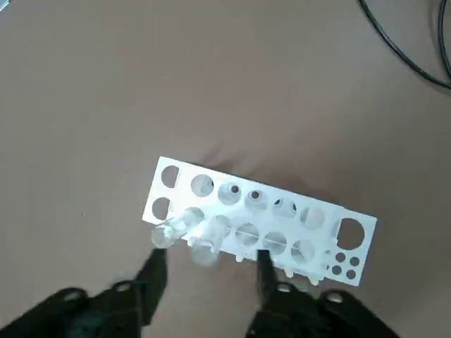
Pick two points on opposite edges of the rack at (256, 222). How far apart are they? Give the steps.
Real size ≈ 22.1 cm
Edges: (149, 193), (366, 256)
Apparent size = √((366 - 149)² + (256 - 193)²) = 226 px
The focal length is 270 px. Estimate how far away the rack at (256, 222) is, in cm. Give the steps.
Depth = focal length · real size / apparent size = 270 · 22.1 / 226 = 26.4 cm
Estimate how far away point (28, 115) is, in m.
0.397
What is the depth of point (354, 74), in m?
0.357
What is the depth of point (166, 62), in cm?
38.0
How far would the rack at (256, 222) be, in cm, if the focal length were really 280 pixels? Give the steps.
Depth = focal length · real size / apparent size = 280 · 22.1 / 226 = 27.4 cm
